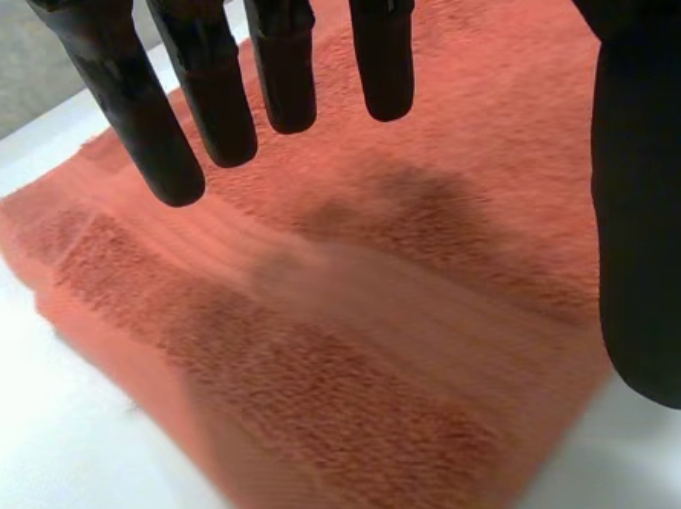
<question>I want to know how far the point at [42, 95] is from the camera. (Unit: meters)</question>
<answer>around 0.658 meters</answer>
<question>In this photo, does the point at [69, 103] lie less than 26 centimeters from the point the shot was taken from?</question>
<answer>no</answer>
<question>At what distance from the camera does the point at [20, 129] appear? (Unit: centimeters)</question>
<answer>around 65.6 centimeters</answer>
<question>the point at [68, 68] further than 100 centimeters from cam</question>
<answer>no</answer>
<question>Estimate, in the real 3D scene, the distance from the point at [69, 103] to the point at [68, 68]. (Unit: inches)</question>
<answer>around 1.7 inches</answer>
